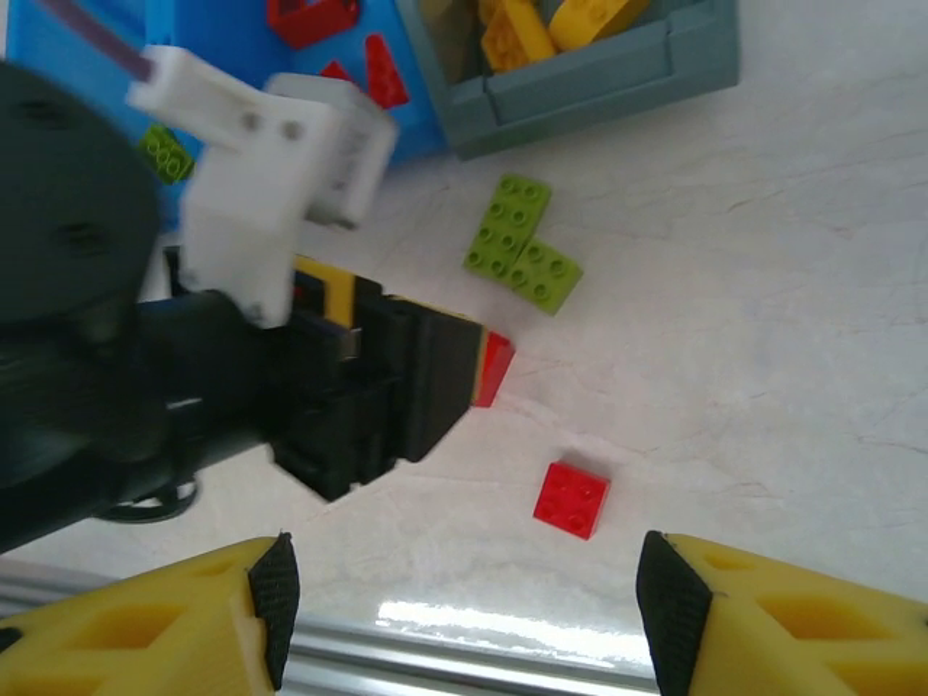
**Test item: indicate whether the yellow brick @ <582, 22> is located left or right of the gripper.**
right

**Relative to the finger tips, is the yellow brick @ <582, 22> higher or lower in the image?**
higher

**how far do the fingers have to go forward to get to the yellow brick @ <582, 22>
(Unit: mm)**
311 mm

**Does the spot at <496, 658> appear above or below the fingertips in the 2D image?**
below

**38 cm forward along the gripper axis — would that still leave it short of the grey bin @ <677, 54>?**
no

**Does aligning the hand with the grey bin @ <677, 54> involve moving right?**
yes

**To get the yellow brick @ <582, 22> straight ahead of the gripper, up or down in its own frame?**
up

